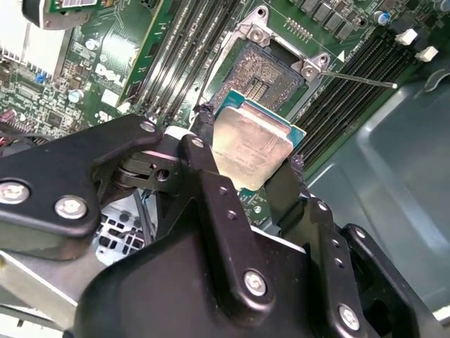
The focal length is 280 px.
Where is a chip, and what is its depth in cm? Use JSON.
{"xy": [253, 144], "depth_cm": 14.3}
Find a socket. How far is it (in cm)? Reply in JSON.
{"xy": [271, 71], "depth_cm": 20.5}
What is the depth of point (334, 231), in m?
0.101
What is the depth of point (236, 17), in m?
0.188
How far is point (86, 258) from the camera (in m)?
0.063
